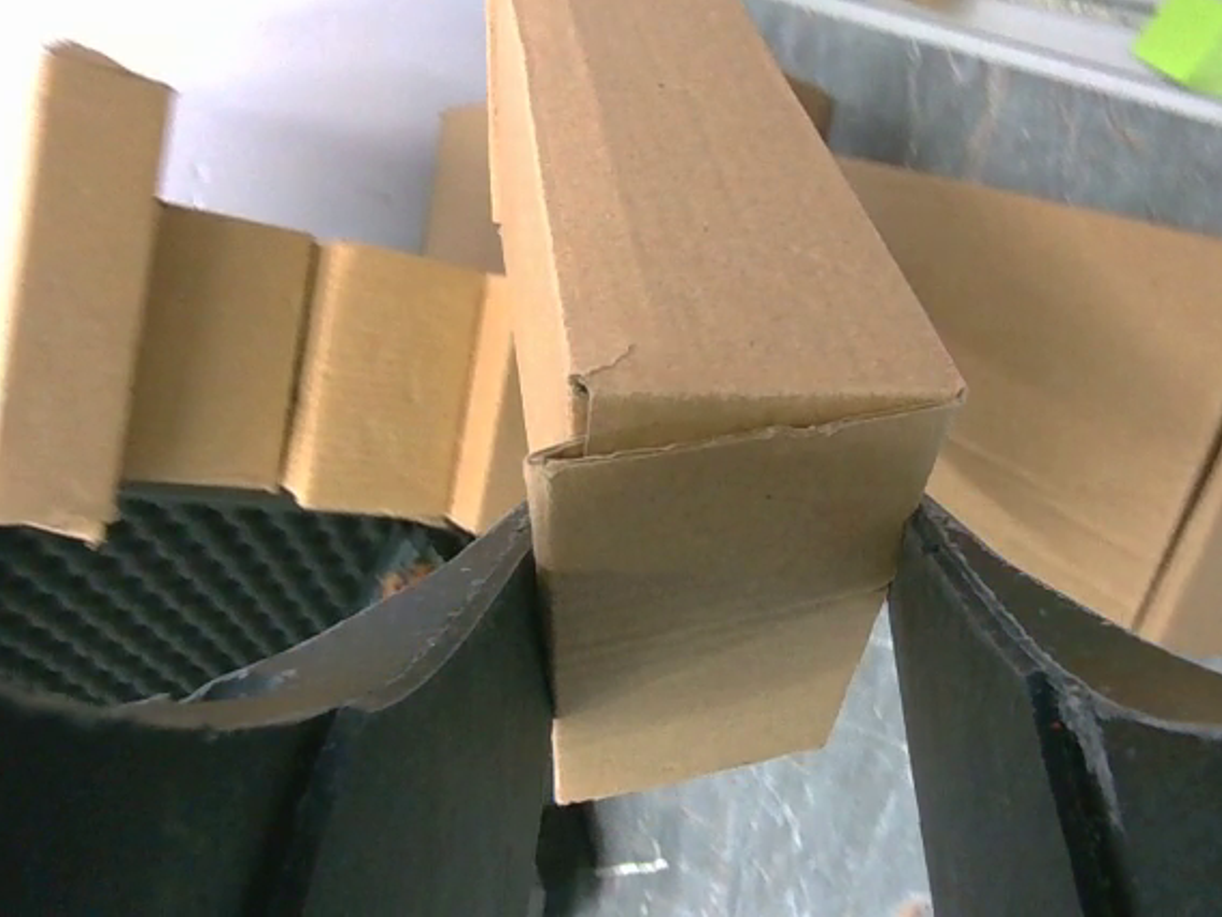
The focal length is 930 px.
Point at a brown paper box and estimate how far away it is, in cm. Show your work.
Pixel: (233, 265)
Opposite edges: (200, 483), (239, 219)
Apparent span = √((239 - 200)² + (483 - 219)²) = 267 px
Real span ≈ 8.7 cm
Depth = focal length · real span / apparent span = 930 · 8.7 / 267 = 30.3 cm
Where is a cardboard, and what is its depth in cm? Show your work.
Pixel: (57, 422)
Opposite edges: (42, 525), (111, 61)
Apparent span = √((111 - 42)² + (525 - 61)²) = 469 px
Real span ≈ 13.2 cm
Depth = focal length · real span / apparent span = 930 · 13.2 / 469 = 26.2 cm
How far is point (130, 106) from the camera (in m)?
0.259
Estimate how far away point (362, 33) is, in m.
0.502
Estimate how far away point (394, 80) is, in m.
0.522
